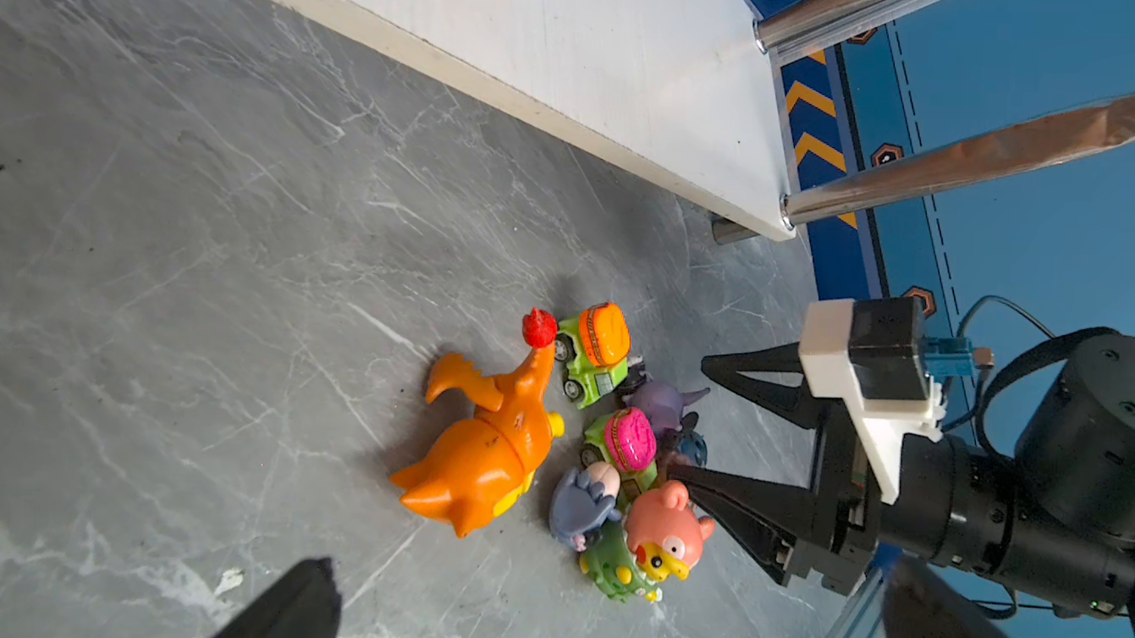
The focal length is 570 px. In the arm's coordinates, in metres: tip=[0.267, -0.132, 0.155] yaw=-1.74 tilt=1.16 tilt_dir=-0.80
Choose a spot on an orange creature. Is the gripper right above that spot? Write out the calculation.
Orange creature: at (471, 478)
Where the gripper would land: (221, 555)
Gap right in the picture ≈ 0.066 m
Gap up in the picture ≈ 0.021 m
Picture right, in the arm's axes = (cos(yaw), sin(yaw)) = (cos(-1.74), sin(-1.74)) = (-0.168, -0.986)
Picture up, in the arm's axes = (-sin(yaw), cos(yaw)) = (0.986, -0.168)
Move = gap right × picture right + gap up × picture up = 0.066 × (-0.168, -0.986) + 0.021 × (0.986, -0.168) = (0.010, -0.069) m
Goal = tip + move = (0.267, -0.132) + (0.010, -0.069) = (0.277, -0.201) m
Length of the move = √(0.010² + (-0.069)²) = 0.070 m
Lined up (within 0.02 m)? 0.070 ≥ 0.02, so no
